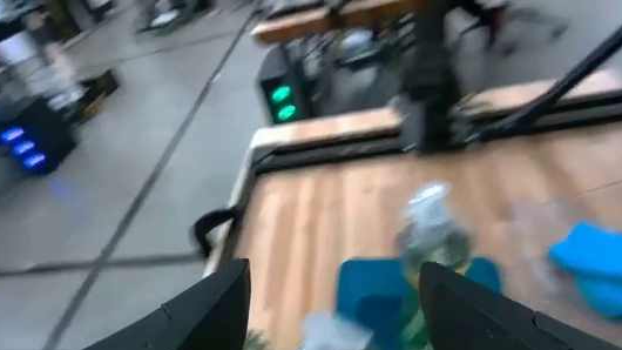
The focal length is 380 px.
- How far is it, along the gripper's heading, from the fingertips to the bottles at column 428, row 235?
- 17.5 cm
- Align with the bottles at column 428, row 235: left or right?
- Right
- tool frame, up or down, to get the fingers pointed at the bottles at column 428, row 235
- Down
